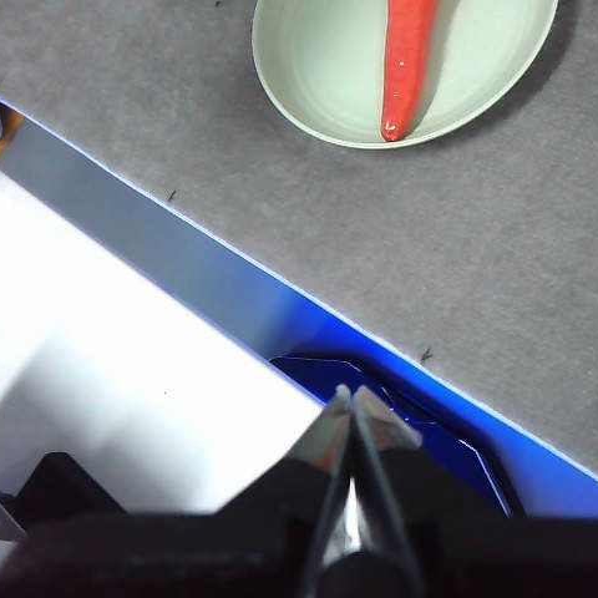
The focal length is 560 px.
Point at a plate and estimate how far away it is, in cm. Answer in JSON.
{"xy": [317, 49], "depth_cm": 39.8}
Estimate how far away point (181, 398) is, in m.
0.38
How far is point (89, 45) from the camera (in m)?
0.46
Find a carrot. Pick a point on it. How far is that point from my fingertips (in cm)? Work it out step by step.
Where the fingertips would meet: at (353, 405), depth ≈ 13.4 cm
Carrot: at (403, 75), depth ≈ 34.9 cm
Ahead = object depth − fingertip depth = 34.9 − 13.4 = 21.5 cm
Right of the fingertips ≈ 3.1 cm
Down from the fingertips ≈ -16.4 cm
Straight-line distance = √(ahead² + right² + down²) = √(21.5² + 3.1² + (-16.4)²) = 27.2 cm
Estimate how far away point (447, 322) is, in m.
0.33
